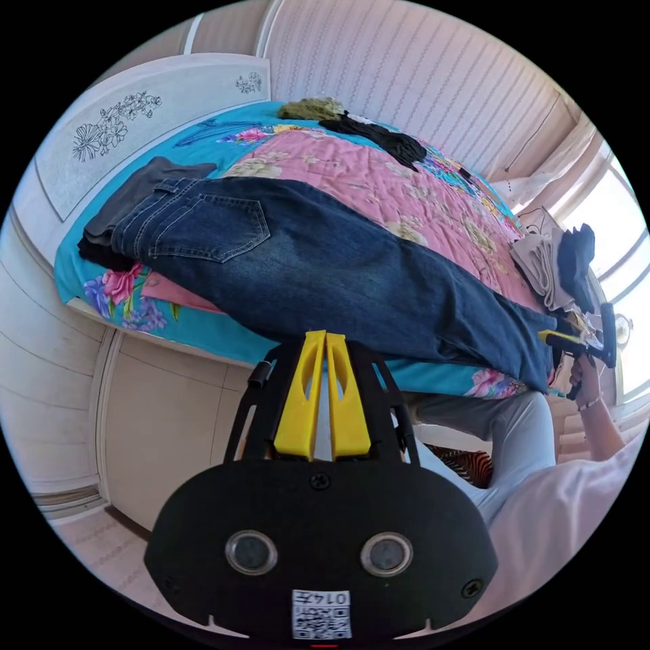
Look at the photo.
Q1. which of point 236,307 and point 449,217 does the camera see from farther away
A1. Point 449,217

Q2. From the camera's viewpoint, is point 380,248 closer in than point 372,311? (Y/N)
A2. N

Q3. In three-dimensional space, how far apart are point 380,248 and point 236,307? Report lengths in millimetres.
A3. 239 mm

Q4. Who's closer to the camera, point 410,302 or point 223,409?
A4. Point 410,302

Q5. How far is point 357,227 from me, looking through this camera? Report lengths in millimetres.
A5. 276 mm

